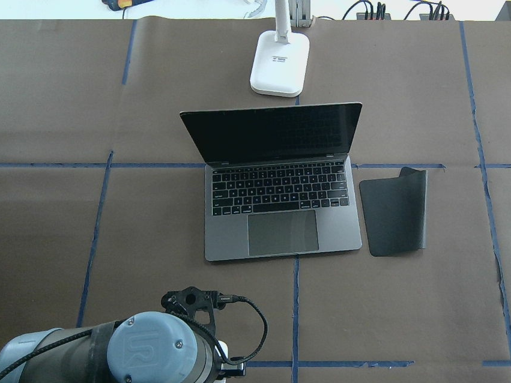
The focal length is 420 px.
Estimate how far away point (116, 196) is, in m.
0.87
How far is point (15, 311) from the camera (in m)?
0.79
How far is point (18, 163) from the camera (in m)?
0.89
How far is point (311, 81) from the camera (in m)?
0.98
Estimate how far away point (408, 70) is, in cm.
98.6
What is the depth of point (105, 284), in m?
0.80
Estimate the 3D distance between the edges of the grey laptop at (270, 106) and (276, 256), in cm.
33.6
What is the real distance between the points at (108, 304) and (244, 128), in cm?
44.1
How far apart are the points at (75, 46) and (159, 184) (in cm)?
43.8
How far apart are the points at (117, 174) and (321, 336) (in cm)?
54.0
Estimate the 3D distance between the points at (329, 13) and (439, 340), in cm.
92.2
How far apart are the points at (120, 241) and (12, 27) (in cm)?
64.6
